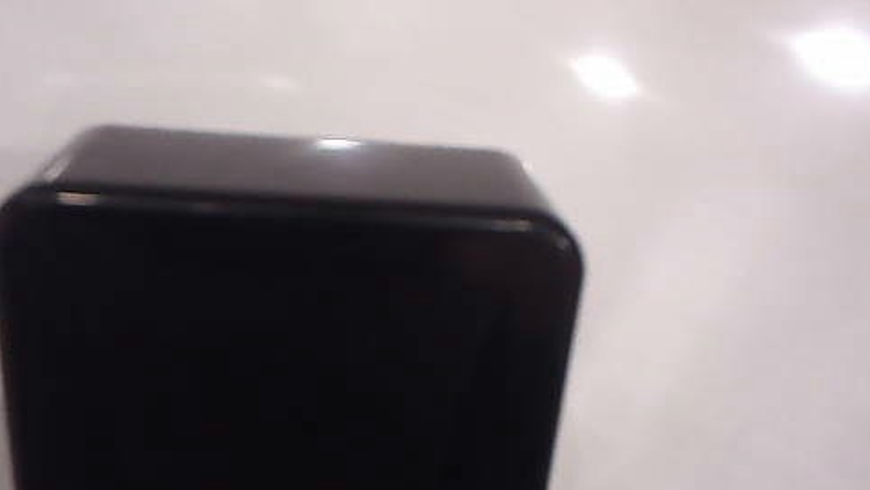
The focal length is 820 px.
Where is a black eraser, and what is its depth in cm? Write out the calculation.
Position in the image: (283, 447)
Endpoints: (9, 441), (555, 441)
Apparent size = 555 - 9 = 546 px
True size ≈ 4.8 cm
Depth = focal length * true size / apparent size = 820 * 4.8 / 546 = 7.2 cm
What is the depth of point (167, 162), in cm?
7.1
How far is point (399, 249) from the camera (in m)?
0.068
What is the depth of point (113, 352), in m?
0.070
